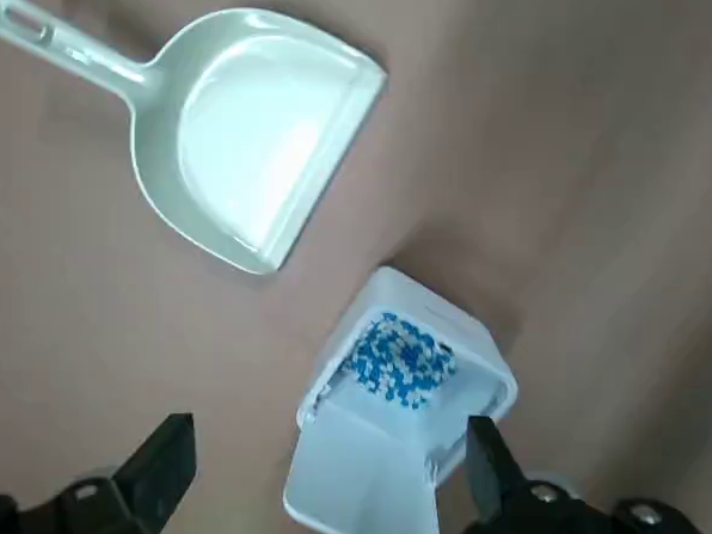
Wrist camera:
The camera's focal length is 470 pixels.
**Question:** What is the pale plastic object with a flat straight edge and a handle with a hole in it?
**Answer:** It is a dustpan.

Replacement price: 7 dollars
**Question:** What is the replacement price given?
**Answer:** 7 dollars

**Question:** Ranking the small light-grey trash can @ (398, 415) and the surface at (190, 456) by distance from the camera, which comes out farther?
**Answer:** Depth comparison of the small light-grey trash can @ (398, 415) and the surface at (190, 456): the farther is the small light-grey trash can @ (398, 415).

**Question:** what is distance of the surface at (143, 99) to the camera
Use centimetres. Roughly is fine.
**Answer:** The distance from the camera to the surface at (143, 99) is 43 centimetres.

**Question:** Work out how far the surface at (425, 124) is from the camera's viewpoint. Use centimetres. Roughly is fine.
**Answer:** Along the camera's viewing axis, the surface at (425, 124) is 44 centimetres out.

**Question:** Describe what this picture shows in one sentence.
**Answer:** A pale dustpan and an open white container holding small blue and white pieces lie on a brownish surface, with black gripper fingers at the bottom of the view.

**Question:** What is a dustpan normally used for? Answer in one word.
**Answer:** Cleaning

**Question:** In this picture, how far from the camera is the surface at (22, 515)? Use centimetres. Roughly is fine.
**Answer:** The range from the camera to the surface at (22, 515) is 10 centimetres.

